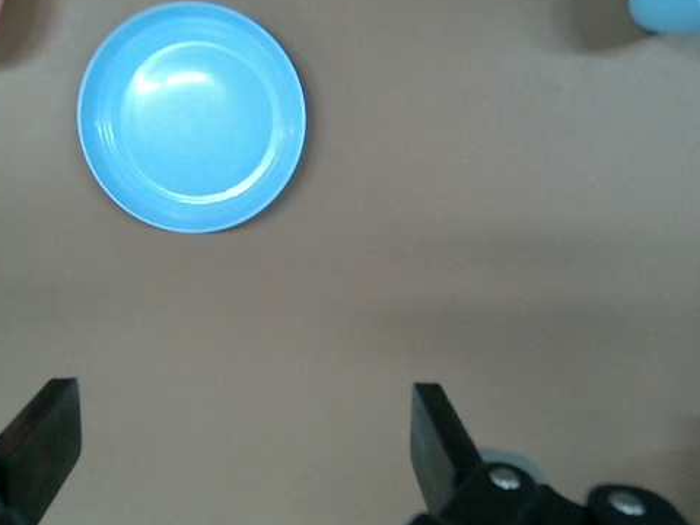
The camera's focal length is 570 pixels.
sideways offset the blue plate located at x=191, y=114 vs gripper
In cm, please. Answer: 7 left
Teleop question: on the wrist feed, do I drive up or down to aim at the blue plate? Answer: up
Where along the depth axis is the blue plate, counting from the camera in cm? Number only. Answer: 51
